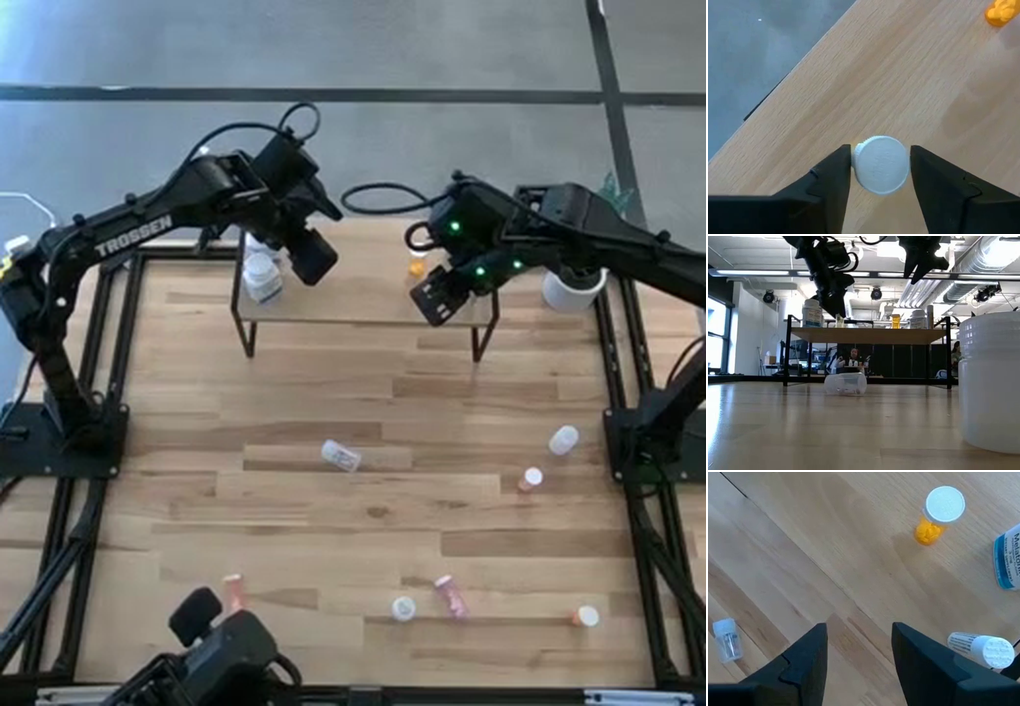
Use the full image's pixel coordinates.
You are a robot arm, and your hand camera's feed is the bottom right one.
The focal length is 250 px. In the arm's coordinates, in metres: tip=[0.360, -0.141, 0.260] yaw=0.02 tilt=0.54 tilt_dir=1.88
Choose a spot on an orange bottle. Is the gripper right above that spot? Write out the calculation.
Orange bottle: pixel (937, 515)
Where the gripper would land: (876, 630)
Offset right in the picture ≈ 0.048 m
Offset up in the picture ≈ 0.079 m
Picture right, in the arm's axes = (cos(yaw), sin(yaw)) = (cos(0.02), sin(0.02)) = (1.000, 0.020)
Picture up, in the arm's axes = (-sin(yaw), cos(yaw)) = (-0.020, 1.000)
Move = offset right · picture right + offset up · picture up = 0.048 · (1.000, 0.020) + 0.079 · (-0.020, 1.000) = (0.046, 0.080) m
Goal = tip + move = (0.360, -0.141) + (0.046, 0.080) = (0.406, -0.061) m
Distance to move = √(0.046² + 0.080²) = 0.092 m
Lined up (within 0.02 m)? 0.092 ≥ 0.02, so no
